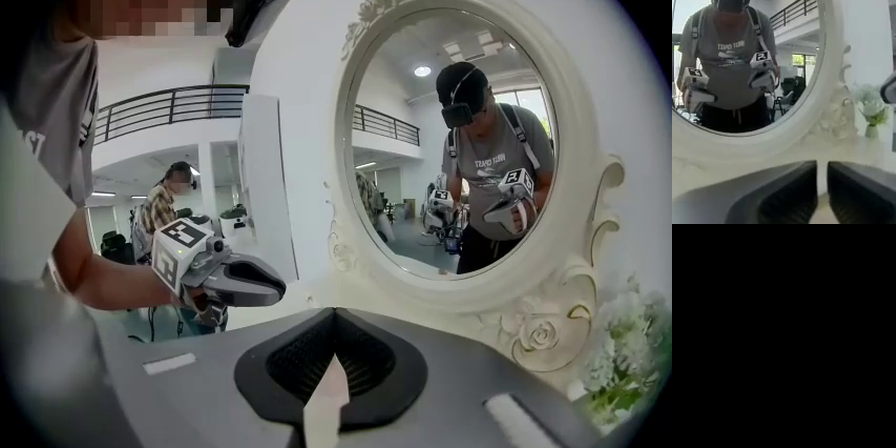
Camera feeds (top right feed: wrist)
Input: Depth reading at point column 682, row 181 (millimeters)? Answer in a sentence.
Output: Seen from the camera, point column 682, row 181 lies at a depth of 300 mm.
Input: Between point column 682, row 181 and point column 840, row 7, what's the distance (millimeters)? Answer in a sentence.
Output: The vector from point column 682, row 181 to point column 840, row 7 has a length of 605 mm.
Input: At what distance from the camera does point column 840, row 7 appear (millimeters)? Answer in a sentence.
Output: The estimated depth of point column 840, row 7 from the camera is 406 mm.
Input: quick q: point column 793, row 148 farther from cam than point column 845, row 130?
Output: Nope
